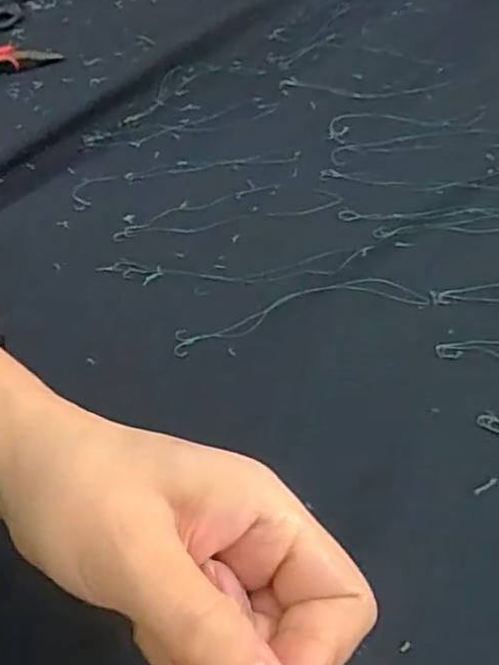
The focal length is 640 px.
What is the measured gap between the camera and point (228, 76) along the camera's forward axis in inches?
20.67

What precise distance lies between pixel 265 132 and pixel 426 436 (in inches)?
10.33

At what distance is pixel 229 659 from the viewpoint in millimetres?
147

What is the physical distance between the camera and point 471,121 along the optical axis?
0.510 metres

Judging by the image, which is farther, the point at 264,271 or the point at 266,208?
the point at 266,208

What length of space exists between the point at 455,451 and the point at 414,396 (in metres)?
0.034

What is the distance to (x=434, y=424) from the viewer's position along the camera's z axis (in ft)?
1.072

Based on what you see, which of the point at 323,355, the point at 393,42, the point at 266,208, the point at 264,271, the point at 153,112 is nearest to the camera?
the point at 323,355

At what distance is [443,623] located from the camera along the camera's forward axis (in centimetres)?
26.4

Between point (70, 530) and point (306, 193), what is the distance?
32.0cm

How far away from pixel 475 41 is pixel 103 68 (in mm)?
316

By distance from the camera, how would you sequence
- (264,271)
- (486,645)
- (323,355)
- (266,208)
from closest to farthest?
1. (486,645)
2. (323,355)
3. (264,271)
4. (266,208)

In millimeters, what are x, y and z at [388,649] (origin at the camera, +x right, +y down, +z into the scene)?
(54, 126, 256)

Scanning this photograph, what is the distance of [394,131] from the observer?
494 millimetres

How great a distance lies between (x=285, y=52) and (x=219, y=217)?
0.223m

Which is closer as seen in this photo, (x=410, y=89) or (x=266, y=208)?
(x=266, y=208)

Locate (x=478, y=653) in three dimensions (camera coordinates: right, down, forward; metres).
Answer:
(0.089, 0.127, 0.257)

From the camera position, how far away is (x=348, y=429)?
31.8 centimetres

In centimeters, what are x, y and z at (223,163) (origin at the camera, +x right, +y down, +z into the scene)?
(-2.0, -11.8, 45.1)

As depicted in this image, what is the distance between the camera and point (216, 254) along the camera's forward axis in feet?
1.288

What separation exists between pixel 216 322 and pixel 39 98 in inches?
10.47

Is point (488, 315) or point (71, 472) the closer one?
point (71, 472)

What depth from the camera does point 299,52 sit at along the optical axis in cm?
55.6
